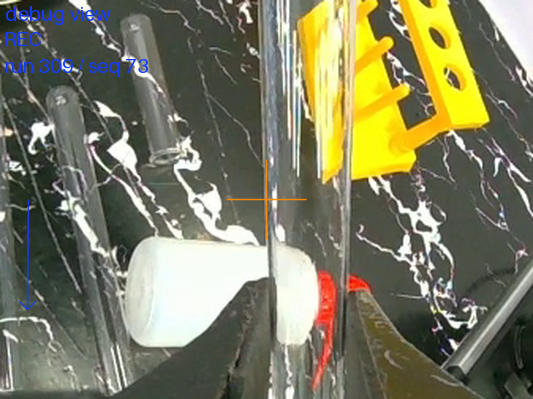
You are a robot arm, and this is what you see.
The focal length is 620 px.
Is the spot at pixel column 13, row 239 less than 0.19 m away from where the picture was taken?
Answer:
no
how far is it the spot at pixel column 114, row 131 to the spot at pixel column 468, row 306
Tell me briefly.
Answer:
Around 0.302 m, point to point.
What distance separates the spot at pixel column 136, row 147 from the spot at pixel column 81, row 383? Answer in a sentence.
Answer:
The distance is about 0.145 m.
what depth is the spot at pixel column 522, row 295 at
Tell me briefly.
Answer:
About 0.509 m from the camera.
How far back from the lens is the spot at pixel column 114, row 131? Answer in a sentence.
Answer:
The depth is 0.389 m.
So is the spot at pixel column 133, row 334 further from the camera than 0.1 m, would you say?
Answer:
yes
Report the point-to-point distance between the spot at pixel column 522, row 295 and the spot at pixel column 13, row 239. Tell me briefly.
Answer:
Looks like 0.398 m.
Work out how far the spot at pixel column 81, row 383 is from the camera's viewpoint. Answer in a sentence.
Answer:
It's roughly 0.333 m from the lens.
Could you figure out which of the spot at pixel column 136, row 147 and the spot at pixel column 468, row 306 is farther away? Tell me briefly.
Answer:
the spot at pixel column 468, row 306
